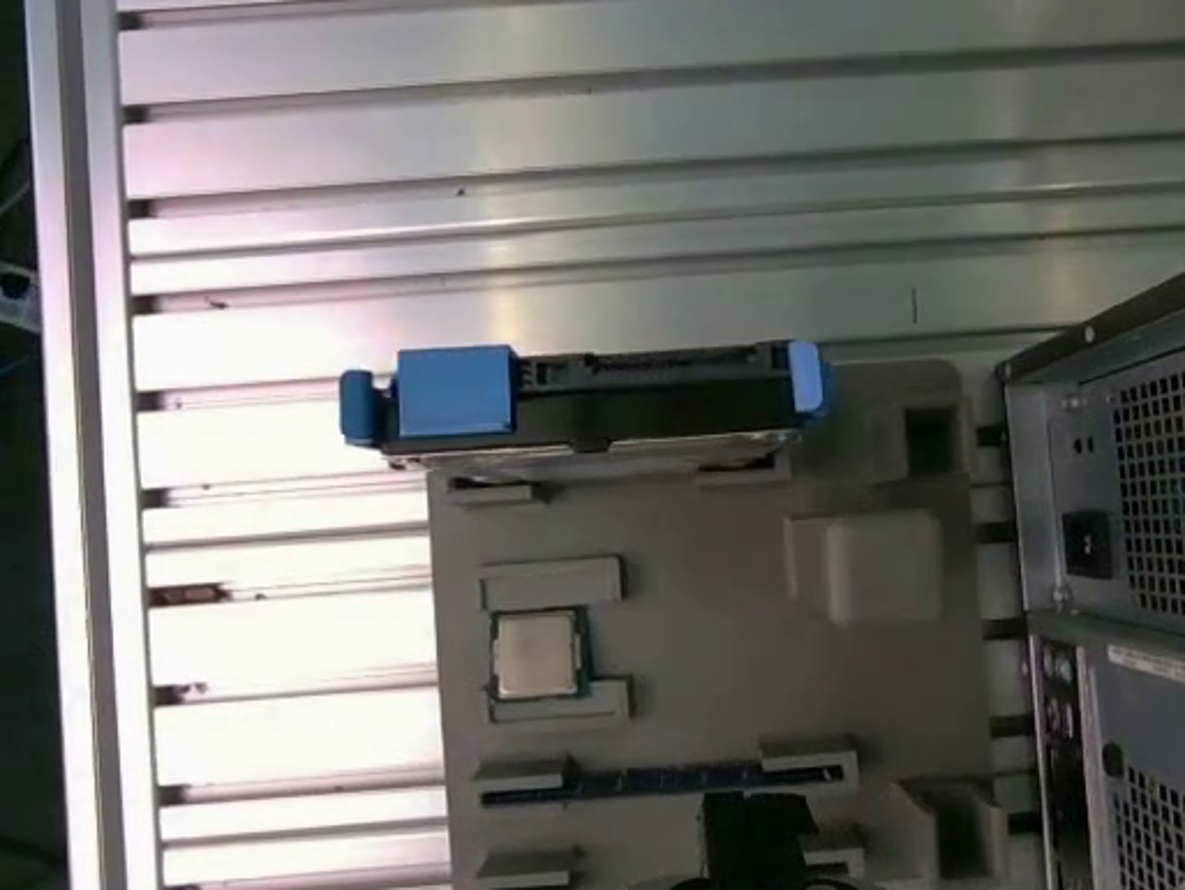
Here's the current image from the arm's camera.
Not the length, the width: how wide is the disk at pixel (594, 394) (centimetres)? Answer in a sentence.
The span of the disk at pixel (594, 394) from edge to edge is 2.3cm.
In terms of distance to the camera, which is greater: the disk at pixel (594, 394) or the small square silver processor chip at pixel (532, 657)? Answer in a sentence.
Of the disk at pixel (594, 394) and the small square silver processor chip at pixel (532, 657), the one farther from the camera is the small square silver processor chip.
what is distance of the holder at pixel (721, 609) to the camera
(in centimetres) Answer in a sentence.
Seen from the camera, the holder at pixel (721, 609) lies at a depth of 36.5cm.
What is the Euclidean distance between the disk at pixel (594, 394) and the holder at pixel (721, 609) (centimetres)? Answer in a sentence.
A straight line from the disk at pixel (594, 394) to the holder at pixel (721, 609) would be 16.5cm long.
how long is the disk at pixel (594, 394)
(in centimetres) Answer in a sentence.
At full length, the disk at pixel (594, 394) measures close to 11.3cm.
